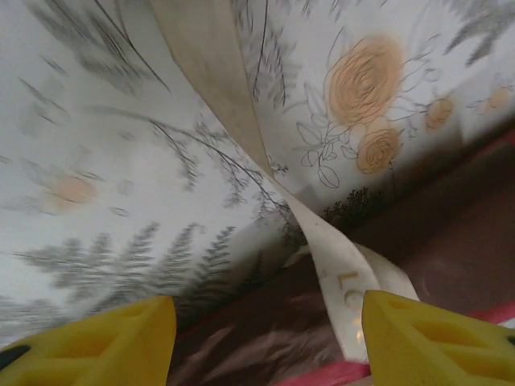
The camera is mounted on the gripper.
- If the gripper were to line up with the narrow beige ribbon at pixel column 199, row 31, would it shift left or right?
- Left
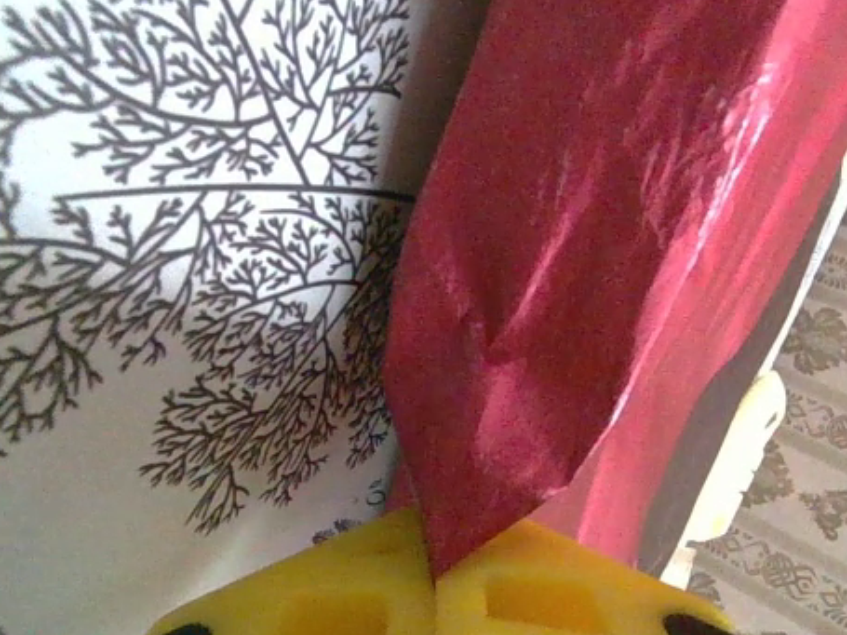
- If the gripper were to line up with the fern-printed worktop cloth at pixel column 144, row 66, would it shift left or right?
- Left
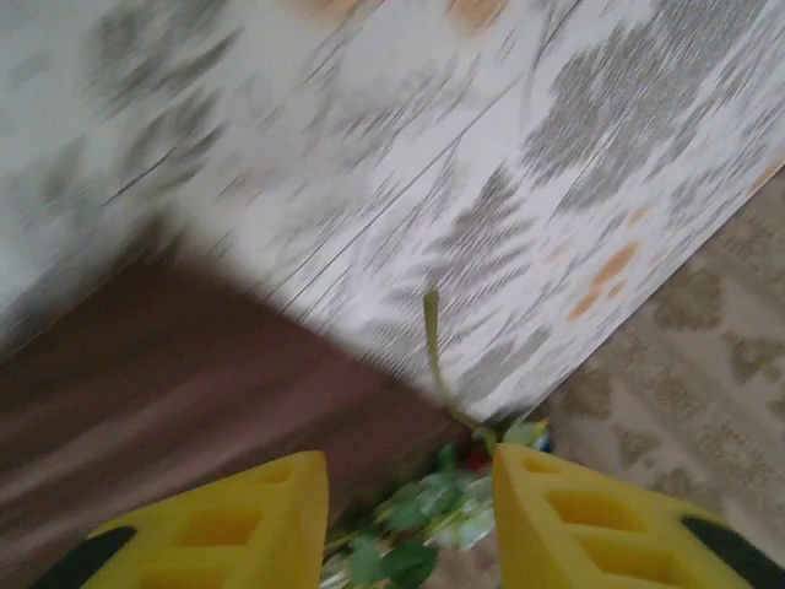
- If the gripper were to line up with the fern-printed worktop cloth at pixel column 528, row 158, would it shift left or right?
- Right
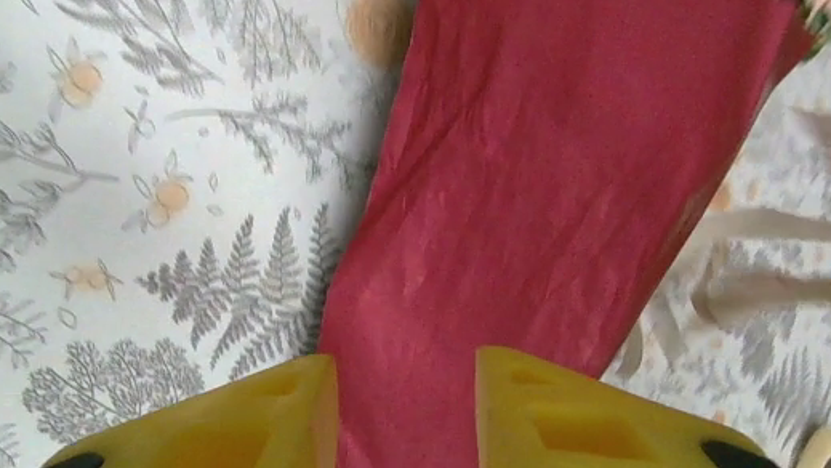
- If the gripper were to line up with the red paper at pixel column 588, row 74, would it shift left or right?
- Right
